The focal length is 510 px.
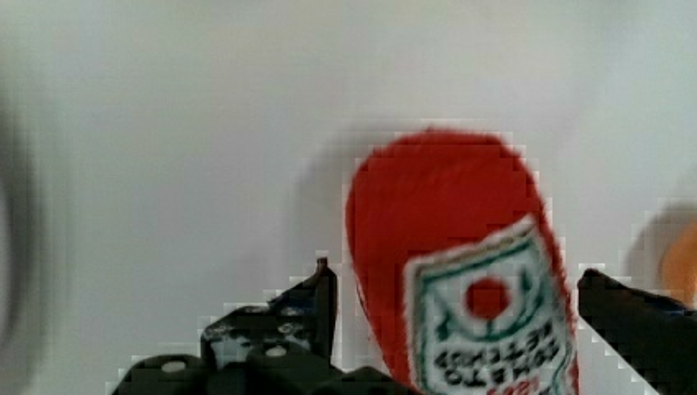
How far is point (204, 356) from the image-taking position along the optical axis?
0.103 meters

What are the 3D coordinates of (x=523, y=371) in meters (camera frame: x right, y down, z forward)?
(0.050, 0.054, 0.154)

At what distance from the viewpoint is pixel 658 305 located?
132 millimetres

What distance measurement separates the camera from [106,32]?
7.08 inches

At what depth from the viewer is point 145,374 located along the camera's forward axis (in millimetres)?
94

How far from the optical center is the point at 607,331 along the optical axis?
0.150 meters

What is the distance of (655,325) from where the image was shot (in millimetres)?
127

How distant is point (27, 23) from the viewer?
7.01 inches

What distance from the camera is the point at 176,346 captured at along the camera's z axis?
182mm

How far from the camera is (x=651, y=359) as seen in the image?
0.128 meters
